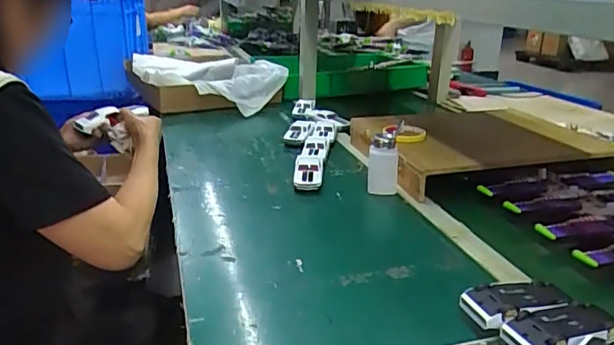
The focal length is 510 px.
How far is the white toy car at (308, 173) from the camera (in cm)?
100.4
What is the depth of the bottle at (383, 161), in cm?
93.0
